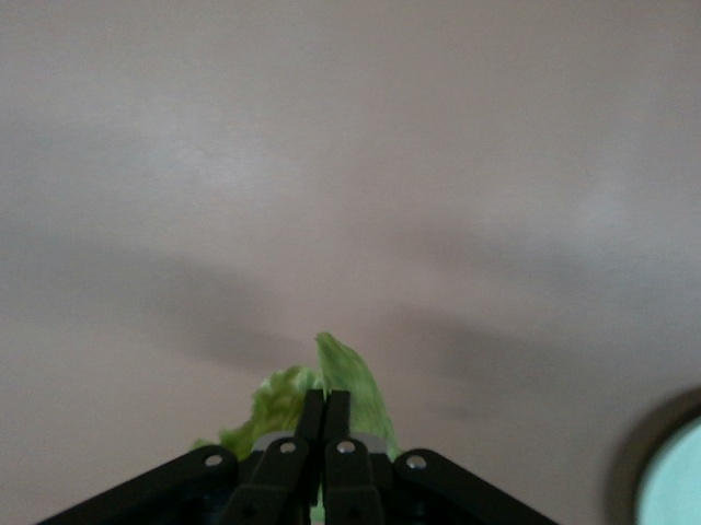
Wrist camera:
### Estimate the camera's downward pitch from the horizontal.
approx. 82 degrees

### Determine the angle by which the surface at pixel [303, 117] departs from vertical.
approx. 90 degrees

